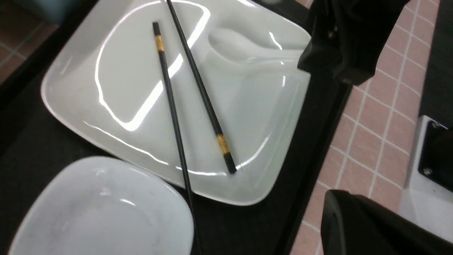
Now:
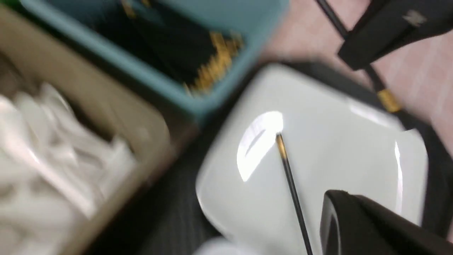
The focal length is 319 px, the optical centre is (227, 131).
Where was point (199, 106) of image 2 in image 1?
out of view
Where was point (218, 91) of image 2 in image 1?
out of view
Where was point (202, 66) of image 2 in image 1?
out of view
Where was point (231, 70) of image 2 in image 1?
out of view
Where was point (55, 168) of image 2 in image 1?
out of view
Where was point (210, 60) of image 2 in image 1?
out of view
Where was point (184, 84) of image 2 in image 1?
out of view
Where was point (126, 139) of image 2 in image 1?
out of view
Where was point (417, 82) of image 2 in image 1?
out of view
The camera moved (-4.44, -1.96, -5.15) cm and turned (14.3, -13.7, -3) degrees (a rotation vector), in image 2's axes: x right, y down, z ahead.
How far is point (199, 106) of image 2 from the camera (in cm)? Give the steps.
Same point in image 1: out of view, so can't triangulate
Depth ≈ 34.9 cm
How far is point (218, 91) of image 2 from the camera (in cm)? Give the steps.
Same point in image 1: out of view, so can't triangulate
Depth ≈ 35.6 cm
